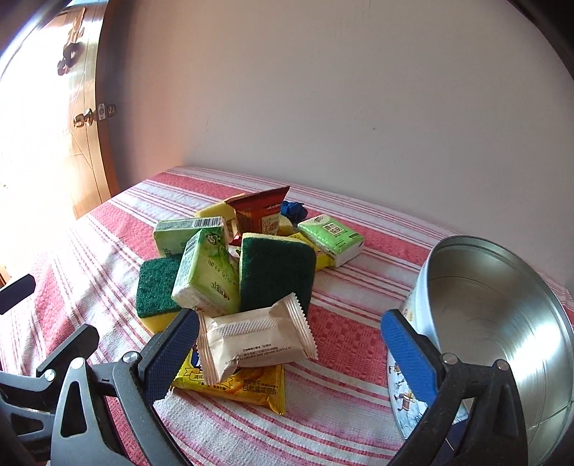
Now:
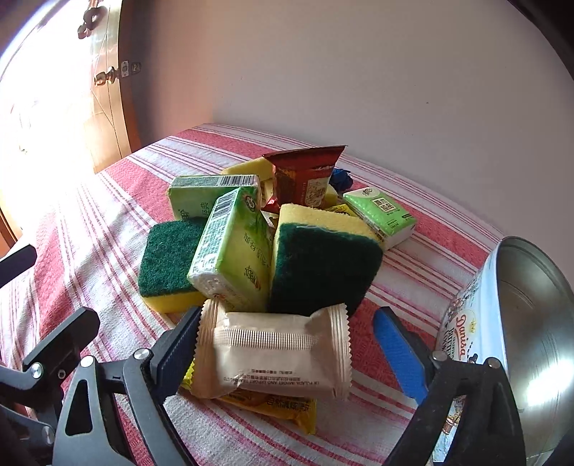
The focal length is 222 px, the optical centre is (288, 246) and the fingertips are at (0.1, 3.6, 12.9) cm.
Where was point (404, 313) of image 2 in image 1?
[357, 316]
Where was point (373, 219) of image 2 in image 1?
[323, 242]
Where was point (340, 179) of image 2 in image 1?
[295, 211]
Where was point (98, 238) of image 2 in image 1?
[93, 275]
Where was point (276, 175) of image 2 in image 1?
[237, 216]
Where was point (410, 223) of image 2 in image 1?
[357, 241]
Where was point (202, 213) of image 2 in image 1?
[182, 250]
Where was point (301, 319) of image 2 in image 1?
[265, 309]
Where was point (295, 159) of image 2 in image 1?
[250, 202]
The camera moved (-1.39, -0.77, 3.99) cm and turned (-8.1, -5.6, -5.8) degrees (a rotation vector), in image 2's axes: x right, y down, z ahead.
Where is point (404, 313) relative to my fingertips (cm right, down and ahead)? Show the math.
In image 1: (357, 316)
Lens distortion: too large to triangulate
Depth ≈ 14.3 cm
Right of the camera ≈ 8.6 cm
Down from the camera ≈ 5.0 cm
From the fingertips = (right, down, depth) - fingertips = (8.6, 5.0, 14.3) - (0.1, 3.6, 12.9) = (8.5, 1.4, 1.4) cm
If I closed now, would that point be between the fingertips? no
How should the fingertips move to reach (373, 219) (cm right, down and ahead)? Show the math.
In image 1: (323, 242)
Lens distortion: too large to triangulate
Depth ≈ 17.9 cm
Right of the camera ≈ 7.3 cm
Down from the camera ≈ -2.4 cm
From the fingertips = (right, down, depth) - fingertips = (7.3, -2.4, 17.9) - (0.1, 3.6, 12.9) = (7.2, -6.0, 5.0) cm
If I closed now, would that point be between the fingertips? no
